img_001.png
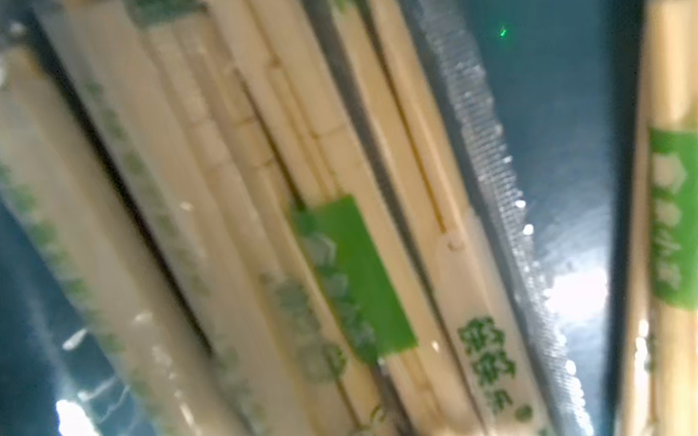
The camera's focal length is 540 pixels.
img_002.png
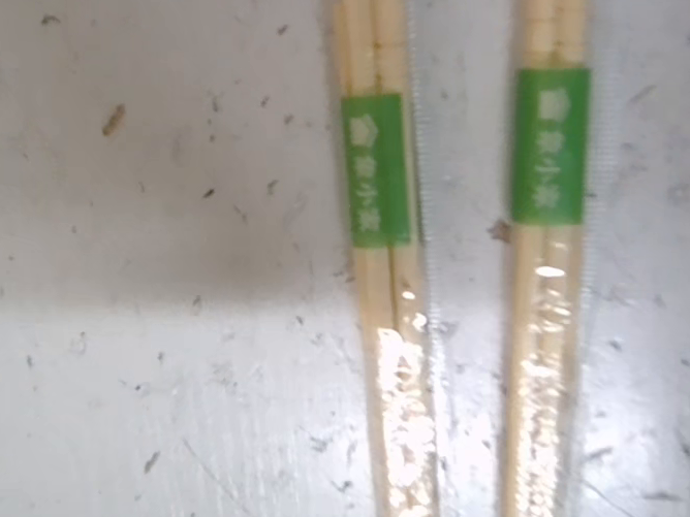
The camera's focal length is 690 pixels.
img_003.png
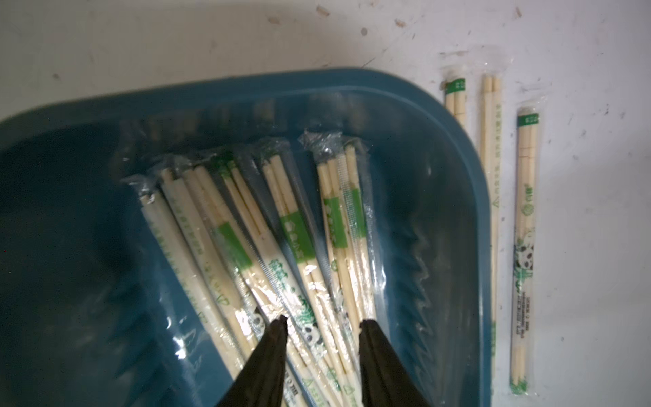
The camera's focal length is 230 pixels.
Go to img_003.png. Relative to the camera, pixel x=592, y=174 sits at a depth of 16.0 cm.
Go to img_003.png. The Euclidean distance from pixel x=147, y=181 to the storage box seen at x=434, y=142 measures 12.8 cm.
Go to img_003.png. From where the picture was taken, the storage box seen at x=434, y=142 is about 7.8 cm away.
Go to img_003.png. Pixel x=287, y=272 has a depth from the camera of 13.1 cm.
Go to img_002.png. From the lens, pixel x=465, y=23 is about 12.8 cm away.
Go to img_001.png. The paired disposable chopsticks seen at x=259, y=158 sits 7.7 cm from the camera.
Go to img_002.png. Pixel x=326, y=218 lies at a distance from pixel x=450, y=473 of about 6.0 cm.
